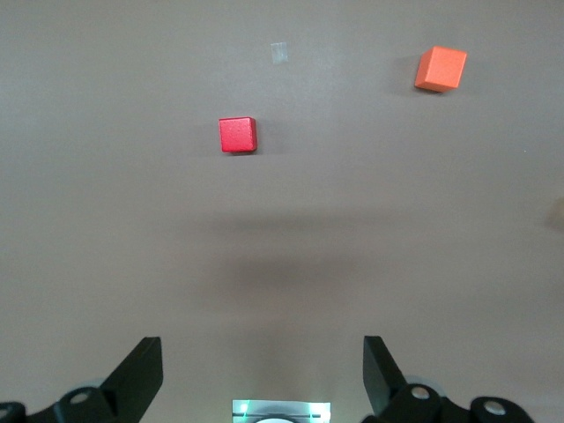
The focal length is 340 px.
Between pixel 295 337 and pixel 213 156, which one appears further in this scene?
pixel 295 337

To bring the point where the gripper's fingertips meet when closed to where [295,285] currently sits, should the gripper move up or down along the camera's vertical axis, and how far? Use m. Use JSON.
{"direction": "down", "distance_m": 0.064}

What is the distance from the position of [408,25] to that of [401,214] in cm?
29.6

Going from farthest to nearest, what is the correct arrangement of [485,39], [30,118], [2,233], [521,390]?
[521,390] → [2,233] → [30,118] → [485,39]

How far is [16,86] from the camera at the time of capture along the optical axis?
554mm

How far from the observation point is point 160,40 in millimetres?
531

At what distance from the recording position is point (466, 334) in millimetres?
628

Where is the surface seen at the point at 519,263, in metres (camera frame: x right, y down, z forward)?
(0.413, 0.084, 0.595)

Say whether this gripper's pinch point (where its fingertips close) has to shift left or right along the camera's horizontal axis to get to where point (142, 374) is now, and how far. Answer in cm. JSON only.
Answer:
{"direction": "left", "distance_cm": 4.4}

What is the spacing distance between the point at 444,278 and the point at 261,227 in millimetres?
338

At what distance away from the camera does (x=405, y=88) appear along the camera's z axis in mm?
537

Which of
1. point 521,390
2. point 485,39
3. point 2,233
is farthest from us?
point 521,390

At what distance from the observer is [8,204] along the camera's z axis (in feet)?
1.967

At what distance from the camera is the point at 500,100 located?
53.6cm

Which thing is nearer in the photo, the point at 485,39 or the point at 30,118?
the point at 485,39

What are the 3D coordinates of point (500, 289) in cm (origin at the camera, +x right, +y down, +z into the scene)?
(38.6, 13.3, 60.7)

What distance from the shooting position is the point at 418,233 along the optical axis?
1.931ft

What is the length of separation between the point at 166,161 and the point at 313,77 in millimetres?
279

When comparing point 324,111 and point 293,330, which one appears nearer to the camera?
point 324,111

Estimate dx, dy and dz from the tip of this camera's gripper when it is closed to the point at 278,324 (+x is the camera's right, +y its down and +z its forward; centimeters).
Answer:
(0.0, 14.1, 47.1)

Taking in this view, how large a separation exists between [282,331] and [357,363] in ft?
0.516

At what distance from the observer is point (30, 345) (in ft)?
2.175

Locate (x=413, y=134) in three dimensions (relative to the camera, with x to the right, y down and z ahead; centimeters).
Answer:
(20.9, -13.1, 55.2)

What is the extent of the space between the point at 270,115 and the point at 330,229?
0.710 ft

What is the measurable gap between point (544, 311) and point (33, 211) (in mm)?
933

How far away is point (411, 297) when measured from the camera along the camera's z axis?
0.615m

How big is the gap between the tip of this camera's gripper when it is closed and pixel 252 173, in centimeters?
43.3
